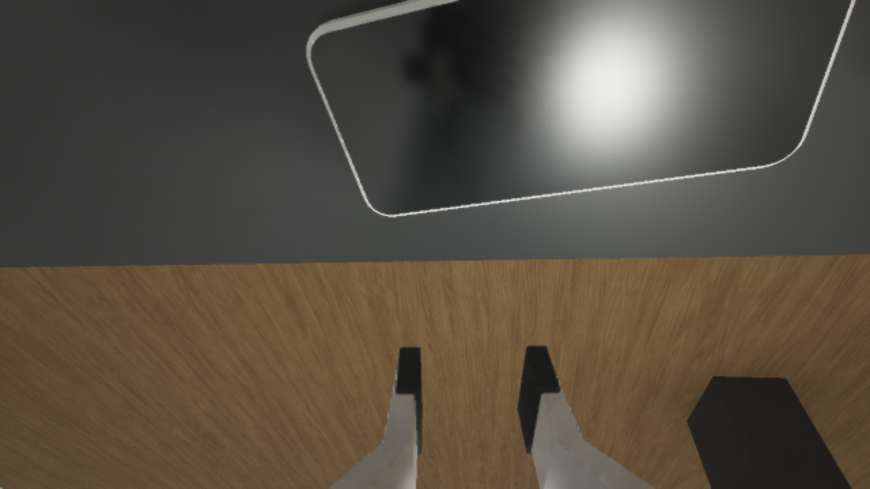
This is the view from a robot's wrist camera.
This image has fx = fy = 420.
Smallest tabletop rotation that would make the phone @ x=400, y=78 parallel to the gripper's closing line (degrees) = 13
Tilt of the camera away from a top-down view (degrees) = 42
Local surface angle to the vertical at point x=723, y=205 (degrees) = 90
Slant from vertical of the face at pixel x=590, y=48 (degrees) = 90
